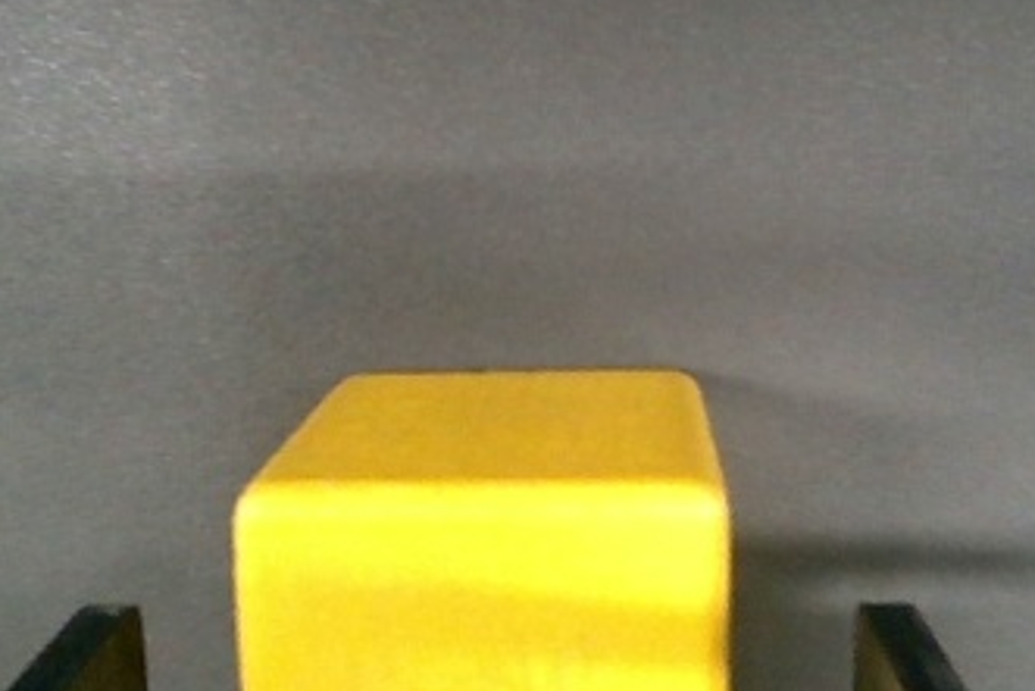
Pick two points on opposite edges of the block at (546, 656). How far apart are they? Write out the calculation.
Physical span ≈ 4.8 cm
Opposite edges: (239, 656), (730, 656)
Span in pixels = 730 - 239 = 491 px
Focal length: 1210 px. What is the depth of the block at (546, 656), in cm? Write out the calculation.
Depth = focal length × physical span / span in pixels = 1210 × 4.8 / 491 = 11.8 cm
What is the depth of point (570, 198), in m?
0.161
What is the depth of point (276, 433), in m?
0.166
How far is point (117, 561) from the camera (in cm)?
16.9
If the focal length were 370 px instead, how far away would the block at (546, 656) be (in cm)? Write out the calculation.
Depth = focal length × physical span / span in pixels = 370 × 4.8 / 491 = 3.6 cm
